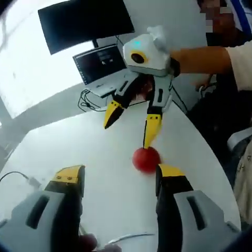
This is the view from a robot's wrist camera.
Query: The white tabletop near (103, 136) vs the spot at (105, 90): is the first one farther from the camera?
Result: no
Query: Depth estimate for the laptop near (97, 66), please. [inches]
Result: I'd say 26.6 in.
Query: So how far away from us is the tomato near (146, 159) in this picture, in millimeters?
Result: That's 241 mm.
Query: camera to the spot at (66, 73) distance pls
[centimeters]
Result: Around 91.9 cm.
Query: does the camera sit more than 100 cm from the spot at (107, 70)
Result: no
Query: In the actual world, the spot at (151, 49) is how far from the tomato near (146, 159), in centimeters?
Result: That's roughly 21.7 cm.
